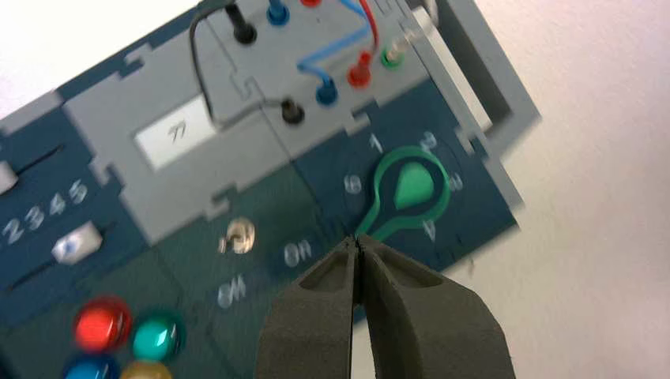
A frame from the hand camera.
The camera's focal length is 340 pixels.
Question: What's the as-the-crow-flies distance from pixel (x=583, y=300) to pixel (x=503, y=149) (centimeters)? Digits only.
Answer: 19.4

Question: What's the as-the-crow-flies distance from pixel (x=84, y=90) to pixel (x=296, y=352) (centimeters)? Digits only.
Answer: 21.6

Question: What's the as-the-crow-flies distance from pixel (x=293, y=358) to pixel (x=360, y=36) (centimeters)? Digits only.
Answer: 18.9

